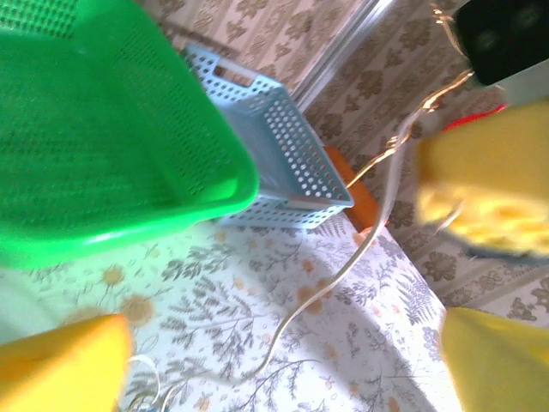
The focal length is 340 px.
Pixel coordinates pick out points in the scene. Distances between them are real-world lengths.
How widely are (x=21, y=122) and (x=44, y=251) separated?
0.22 metres

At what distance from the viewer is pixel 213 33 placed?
2.015 feet

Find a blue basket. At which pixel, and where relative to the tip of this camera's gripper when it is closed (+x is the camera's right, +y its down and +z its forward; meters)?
(292, 164), offset (0.024, -0.109, 0.497)

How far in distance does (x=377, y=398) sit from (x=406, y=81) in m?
0.63

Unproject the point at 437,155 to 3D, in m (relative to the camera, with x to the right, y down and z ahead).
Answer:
(0.047, -0.015, 0.097)

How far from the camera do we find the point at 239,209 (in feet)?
1.03

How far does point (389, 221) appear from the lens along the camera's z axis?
782 mm

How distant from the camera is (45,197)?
0.987 feet

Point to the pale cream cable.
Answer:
[330, 287]

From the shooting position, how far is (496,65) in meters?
0.16

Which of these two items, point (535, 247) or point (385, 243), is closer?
point (535, 247)

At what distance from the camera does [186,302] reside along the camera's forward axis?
0.33 metres

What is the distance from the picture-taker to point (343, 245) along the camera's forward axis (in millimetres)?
567

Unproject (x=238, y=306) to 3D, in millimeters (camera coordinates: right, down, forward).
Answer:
(-42, 109, 362)

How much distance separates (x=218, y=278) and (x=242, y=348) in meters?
0.08

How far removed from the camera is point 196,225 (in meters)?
0.40

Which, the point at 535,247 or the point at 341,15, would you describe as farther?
the point at 341,15

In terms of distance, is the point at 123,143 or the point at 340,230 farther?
the point at 340,230

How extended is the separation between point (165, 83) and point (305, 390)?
0.39 meters
